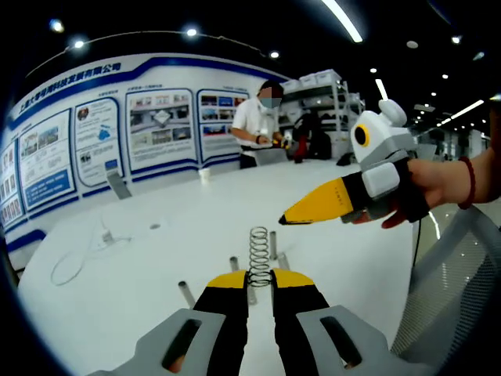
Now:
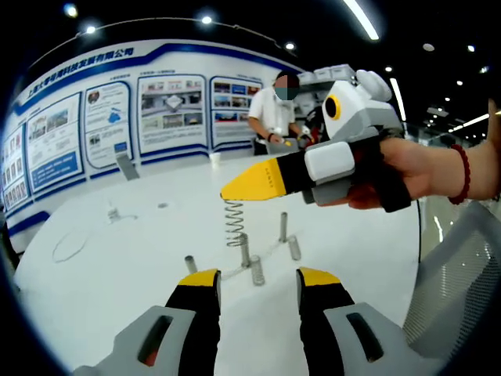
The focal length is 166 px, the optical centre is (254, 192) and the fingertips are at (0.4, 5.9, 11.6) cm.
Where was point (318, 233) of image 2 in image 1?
[308, 249]
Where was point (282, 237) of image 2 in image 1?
[273, 255]
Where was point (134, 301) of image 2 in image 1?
[134, 324]
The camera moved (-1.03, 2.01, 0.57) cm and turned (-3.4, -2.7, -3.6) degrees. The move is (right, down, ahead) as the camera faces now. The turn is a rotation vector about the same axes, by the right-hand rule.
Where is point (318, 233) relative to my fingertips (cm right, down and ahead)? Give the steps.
Same point in image 1: (308, 249)
Lens distortion: small
With the camera's turn undone = (308, 249) rotated by (3.4, 2.7, 3.6) degrees = (312, 242)
Shift in y = 242 - 233 = 9 px, too small to triangulate
Depth: about 31.3 cm
Right of the camera: about 13.0 cm
Down from the camera: about 8.3 cm
Offset = (right, down, depth) - fingertips = (13.0, 8.3, 31.3) - (0.4, 5.9, 11.6) = (12.6, 2.4, 19.7) cm
Between the fingers? no
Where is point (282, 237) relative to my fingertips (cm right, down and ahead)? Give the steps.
Same point in image 1: (273, 255)
Lens distortion: small
With the camera's turn undone = (273, 255) rotated by (3.4, 2.7, 3.6) degrees = (277, 246)
Shift in y = 246 - 237 = 9 px, too small to triangulate
Depth: about 29.2 cm
Right of the camera: about 5.1 cm
Down from the camera: about 8.3 cm
Offset = (right, down, depth) - fingertips = (5.1, 8.3, 29.2) - (0.4, 5.9, 11.6) = (4.7, 2.4, 17.6) cm
Between the fingers? no
